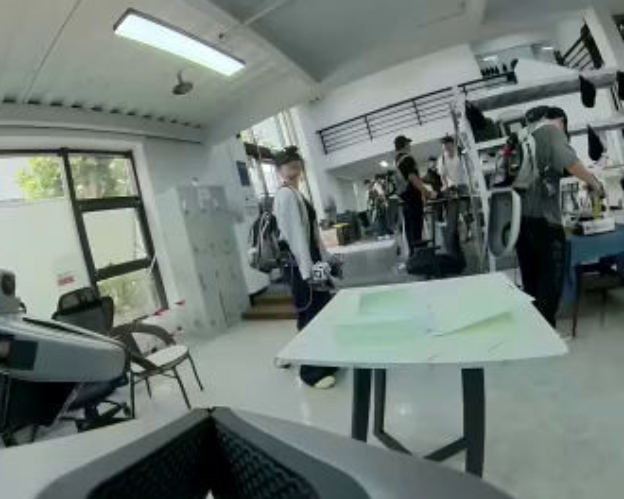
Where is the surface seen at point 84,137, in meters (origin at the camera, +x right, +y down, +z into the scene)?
(-2.358, -1.309, 2.325)

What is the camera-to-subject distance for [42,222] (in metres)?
2.056

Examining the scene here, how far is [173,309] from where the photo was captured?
2.952 m

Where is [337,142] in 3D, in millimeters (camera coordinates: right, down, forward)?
(665, -2496, 6760)

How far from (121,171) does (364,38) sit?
3.289m

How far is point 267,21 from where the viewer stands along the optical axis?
2.155 metres

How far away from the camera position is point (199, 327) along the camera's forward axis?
10.336 ft

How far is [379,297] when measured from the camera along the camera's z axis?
1.045 metres

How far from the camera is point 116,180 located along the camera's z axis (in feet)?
9.778

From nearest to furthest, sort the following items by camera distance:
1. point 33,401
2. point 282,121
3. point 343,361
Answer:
1. point 33,401
2. point 343,361
3. point 282,121

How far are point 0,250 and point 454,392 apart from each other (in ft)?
12.548

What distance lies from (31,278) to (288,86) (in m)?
3.719

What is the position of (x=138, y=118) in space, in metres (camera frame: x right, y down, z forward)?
(-2.029, -1.706, 2.929)

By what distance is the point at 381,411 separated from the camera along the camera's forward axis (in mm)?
1247

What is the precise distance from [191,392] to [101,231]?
2187 millimetres

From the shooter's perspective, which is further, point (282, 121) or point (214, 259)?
point (282, 121)

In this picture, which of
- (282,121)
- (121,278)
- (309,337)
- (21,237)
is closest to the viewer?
(309,337)

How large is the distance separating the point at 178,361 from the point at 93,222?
2.166 m

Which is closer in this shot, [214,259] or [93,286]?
[93,286]

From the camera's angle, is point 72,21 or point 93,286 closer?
point 72,21

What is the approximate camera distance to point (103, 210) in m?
2.730

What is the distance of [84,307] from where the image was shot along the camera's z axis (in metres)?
1.612

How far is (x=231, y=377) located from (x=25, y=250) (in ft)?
7.907
